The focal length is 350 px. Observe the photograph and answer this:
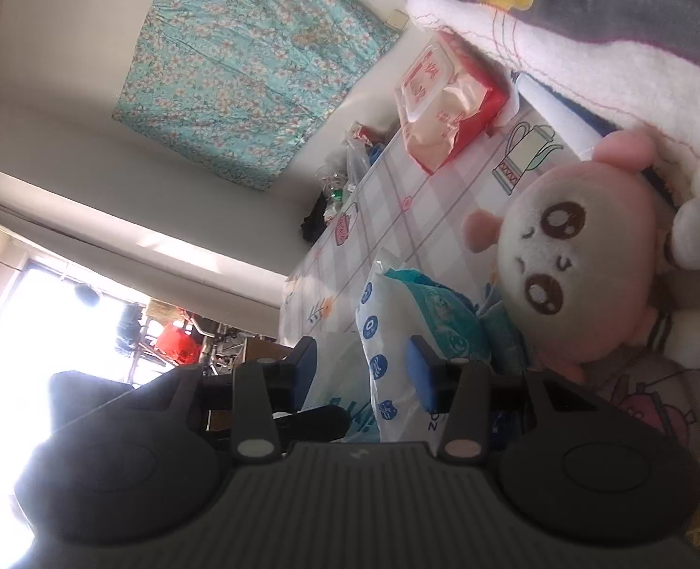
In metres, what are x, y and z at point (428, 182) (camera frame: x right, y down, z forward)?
(0.085, -0.110, 0.366)

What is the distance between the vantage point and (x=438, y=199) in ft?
1.12

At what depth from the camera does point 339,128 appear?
1828 mm

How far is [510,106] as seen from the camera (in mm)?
247

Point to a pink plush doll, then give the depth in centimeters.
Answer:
[575, 258], 11.2 centimeters

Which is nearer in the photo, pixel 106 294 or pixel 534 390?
pixel 534 390

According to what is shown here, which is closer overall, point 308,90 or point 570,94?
point 570,94

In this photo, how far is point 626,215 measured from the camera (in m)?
0.10

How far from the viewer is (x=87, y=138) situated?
1597mm

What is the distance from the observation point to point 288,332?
26.49 inches

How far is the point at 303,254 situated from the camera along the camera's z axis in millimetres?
2016

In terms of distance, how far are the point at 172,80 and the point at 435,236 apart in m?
1.92

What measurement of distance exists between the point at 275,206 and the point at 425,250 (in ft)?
6.33

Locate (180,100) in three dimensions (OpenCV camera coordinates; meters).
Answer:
(-0.964, -1.017, 1.618)

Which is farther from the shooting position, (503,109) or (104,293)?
(104,293)

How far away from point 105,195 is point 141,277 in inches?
19.64

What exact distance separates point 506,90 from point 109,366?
10.398 feet

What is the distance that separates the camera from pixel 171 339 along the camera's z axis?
2318 mm
